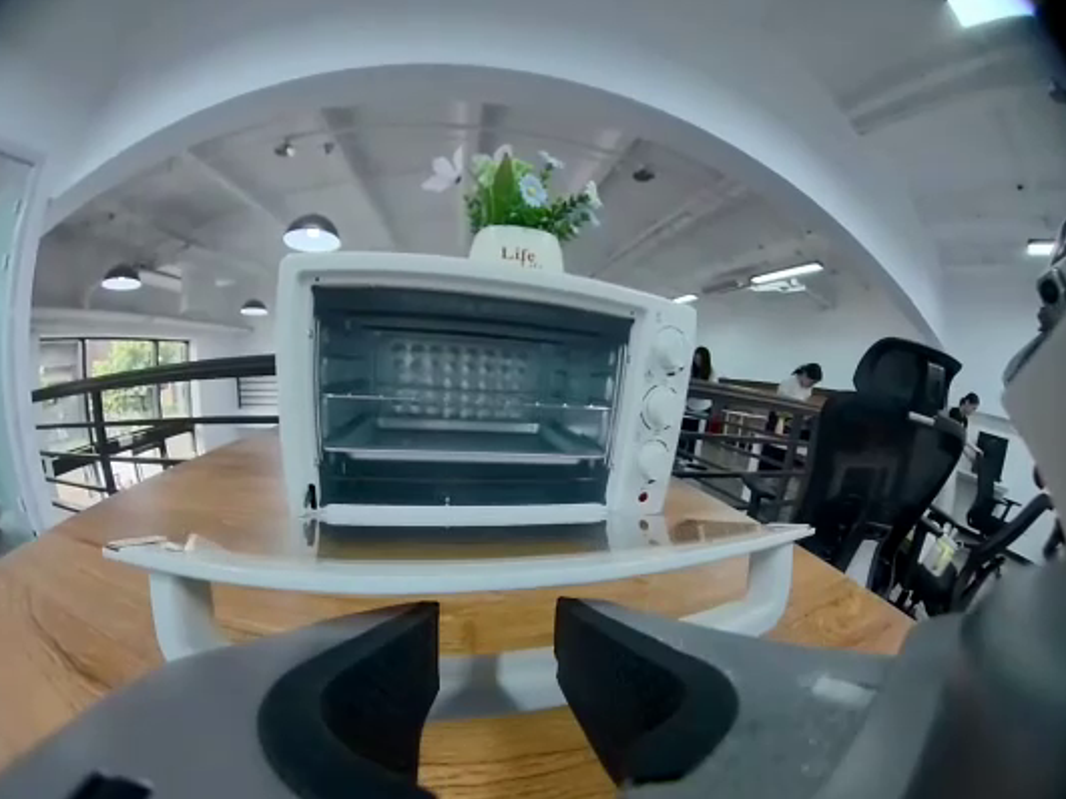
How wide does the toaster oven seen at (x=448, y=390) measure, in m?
I'd estimate 0.250 m.

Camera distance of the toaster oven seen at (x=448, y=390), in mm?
Around 503 mm.

